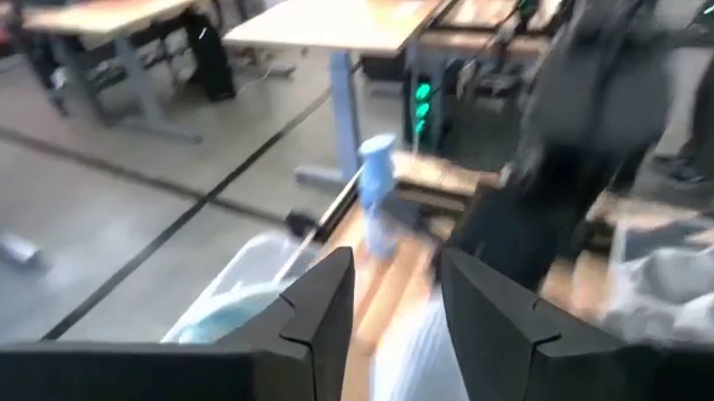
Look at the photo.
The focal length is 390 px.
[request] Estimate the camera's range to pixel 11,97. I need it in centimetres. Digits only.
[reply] 391.7
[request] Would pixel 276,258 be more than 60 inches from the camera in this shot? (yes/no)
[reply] No
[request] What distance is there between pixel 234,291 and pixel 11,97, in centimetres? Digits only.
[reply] 481.6
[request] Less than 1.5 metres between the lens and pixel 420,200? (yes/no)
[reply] Yes
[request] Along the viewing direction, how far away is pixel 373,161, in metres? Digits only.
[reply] 0.602
